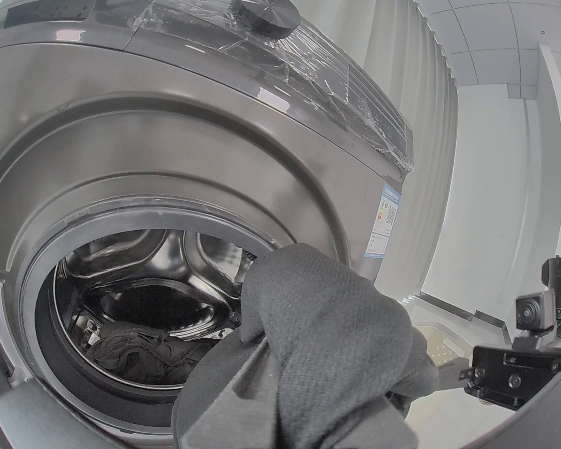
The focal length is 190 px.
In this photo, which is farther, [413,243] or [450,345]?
[413,243]

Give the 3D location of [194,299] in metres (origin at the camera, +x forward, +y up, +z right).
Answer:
(0.458, -0.191, -0.225)

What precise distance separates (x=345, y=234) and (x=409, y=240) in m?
1.447

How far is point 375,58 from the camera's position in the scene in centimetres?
72.6

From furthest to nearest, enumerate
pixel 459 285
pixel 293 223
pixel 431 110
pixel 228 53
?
pixel 459 285 > pixel 431 110 > pixel 293 223 > pixel 228 53

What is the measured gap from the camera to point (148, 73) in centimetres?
9.3

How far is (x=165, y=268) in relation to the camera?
394 mm

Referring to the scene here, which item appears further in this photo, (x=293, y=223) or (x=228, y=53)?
(x=293, y=223)

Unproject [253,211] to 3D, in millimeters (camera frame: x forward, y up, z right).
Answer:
(167, 11, -23)

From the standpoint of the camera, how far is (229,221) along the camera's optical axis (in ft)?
0.505

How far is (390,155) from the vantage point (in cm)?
22.6

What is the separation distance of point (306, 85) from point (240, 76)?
5.7cm

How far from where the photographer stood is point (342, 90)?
0.536ft

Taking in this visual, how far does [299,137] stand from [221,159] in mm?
69

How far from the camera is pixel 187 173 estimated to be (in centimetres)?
13.3

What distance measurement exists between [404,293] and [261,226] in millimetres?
1999

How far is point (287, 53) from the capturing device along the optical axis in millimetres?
127

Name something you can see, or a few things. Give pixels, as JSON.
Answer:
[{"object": "cloth", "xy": [333, 334]}]
